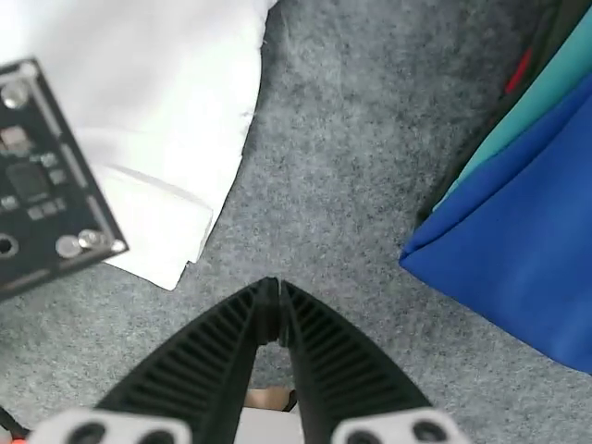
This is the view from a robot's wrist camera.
- in the picture how much farther away pixel (x=253, y=421) is than the grey worktop at pixel (x=370, y=139)
- Roughly 4.8 centimeters.
- Which has the larger depth value, pixel (x=258, y=50) or pixel (x=458, y=376)?
- Pixel (x=458, y=376).
- Seen from the camera, which is farther off, pixel (x=148, y=185) or pixel (x=490, y=410)?
- Pixel (x=490, y=410).
- Pixel (x=107, y=97) and pixel (x=360, y=289): which of them is farther from the lens?
- Pixel (x=360, y=289).
